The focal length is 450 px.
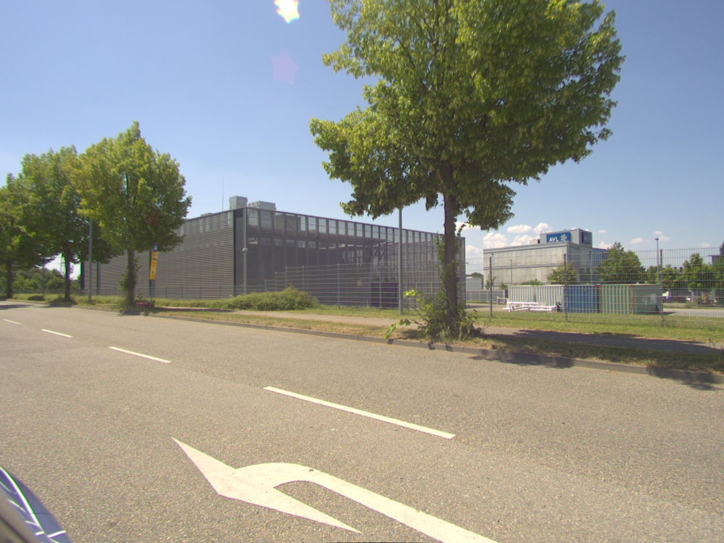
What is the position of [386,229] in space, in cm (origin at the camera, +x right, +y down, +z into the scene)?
(270, -444, 4885)

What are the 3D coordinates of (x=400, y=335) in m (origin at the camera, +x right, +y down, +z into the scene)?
(0.85, 1.38, 9.95)

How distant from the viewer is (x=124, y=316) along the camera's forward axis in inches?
755

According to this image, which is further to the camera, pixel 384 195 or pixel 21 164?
pixel 21 164

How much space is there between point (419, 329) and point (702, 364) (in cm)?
627

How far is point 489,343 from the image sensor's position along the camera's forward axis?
8.43m

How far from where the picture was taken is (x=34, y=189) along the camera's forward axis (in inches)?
1096

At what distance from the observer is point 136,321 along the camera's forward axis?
17.0 meters

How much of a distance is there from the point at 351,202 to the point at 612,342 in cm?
639

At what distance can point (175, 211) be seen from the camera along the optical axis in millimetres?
22117

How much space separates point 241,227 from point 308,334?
27.2 meters

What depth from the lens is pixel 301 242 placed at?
132ft

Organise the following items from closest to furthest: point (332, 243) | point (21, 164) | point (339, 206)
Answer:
point (339, 206)
point (21, 164)
point (332, 243)

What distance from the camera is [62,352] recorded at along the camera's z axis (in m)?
9.88

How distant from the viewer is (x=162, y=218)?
20614mm

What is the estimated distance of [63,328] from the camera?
15093 millimetres

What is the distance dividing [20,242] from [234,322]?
119 ft

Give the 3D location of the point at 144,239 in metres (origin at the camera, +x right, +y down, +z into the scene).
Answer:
(-9.89, -1.44, 20.97)

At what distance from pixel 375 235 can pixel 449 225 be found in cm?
3792

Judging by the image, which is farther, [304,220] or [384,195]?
[304,220]

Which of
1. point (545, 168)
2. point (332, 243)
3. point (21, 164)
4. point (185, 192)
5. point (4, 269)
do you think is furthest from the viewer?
point (4, 269)

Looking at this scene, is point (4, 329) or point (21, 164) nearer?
point (4, 329)

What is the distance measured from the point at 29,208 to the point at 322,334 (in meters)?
25.0
